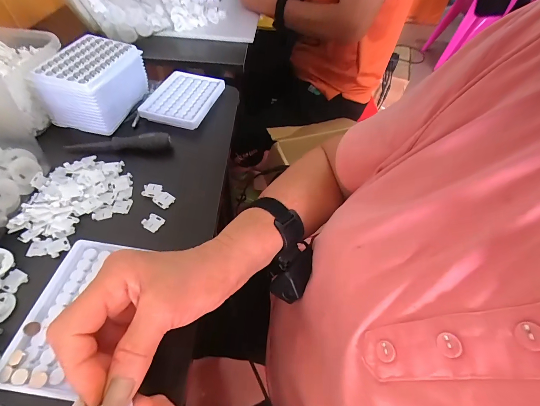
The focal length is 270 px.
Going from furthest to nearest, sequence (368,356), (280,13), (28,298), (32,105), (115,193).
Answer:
(280,13) → (32,105) → (115,193) → (28,298) → (368,356)

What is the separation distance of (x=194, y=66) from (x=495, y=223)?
596 millimetres

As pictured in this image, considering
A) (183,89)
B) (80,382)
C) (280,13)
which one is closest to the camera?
(80,382)

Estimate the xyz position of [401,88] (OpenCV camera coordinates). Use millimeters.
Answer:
(598, -517, 1213)

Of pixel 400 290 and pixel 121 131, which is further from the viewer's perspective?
pixel 121 131

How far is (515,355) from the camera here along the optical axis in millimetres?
134

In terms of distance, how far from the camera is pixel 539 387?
125 mm

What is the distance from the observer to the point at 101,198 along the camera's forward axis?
1.078 ft

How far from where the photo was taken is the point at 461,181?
17.4cm

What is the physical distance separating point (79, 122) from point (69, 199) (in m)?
0.15

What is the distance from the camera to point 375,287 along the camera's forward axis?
197mm

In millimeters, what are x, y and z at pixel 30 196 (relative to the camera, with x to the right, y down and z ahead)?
(-292, -8, 325)

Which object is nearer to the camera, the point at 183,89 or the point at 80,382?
the point at 80,382

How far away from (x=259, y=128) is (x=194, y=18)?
12.72 inches

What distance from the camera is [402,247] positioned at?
0.19 metres

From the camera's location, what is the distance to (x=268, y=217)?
0.873 ft

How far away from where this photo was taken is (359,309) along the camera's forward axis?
20.2 cm

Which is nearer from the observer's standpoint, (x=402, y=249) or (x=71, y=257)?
(x=402, y=249)

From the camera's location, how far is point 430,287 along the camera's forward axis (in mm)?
170

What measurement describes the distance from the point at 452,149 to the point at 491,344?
119 millimetres

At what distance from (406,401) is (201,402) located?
84.4 centimetres

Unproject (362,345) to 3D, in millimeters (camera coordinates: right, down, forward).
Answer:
(66, 102, 191)

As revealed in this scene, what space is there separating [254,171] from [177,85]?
0.88 meters
